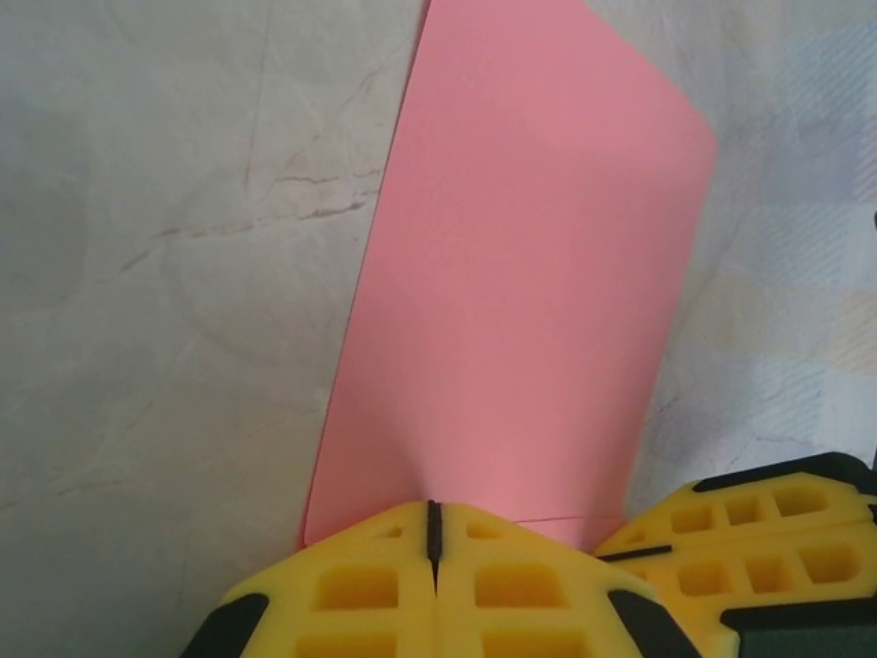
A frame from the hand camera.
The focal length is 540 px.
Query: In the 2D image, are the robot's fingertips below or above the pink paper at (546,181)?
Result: Below.
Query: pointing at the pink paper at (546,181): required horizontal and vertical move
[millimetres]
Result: Right 21 mm / up 53 mm.
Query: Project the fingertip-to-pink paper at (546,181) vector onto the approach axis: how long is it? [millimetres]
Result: 37 mm.
